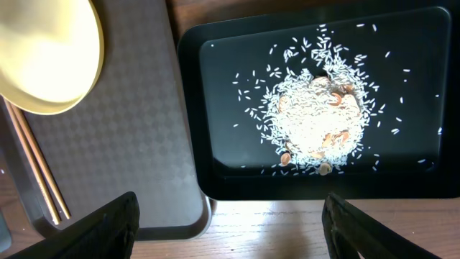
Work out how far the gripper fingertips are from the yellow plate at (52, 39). Approximately 12.8 inches.
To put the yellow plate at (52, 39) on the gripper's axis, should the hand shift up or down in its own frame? Up.
